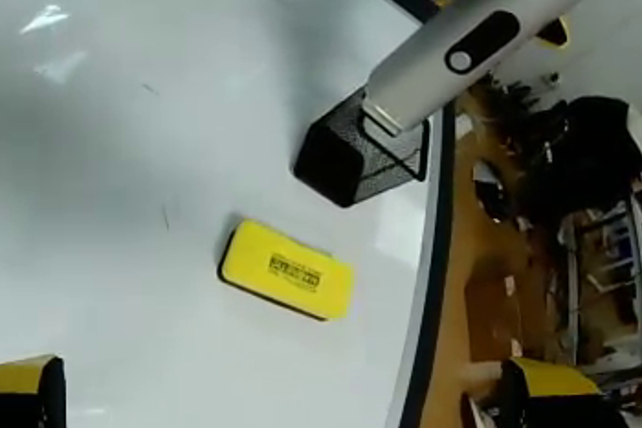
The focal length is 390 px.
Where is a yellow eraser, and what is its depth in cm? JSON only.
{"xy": [266, 263], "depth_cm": 29.7}
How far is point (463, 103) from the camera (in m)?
2.114
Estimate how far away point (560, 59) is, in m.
2.085
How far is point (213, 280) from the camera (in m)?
0.298
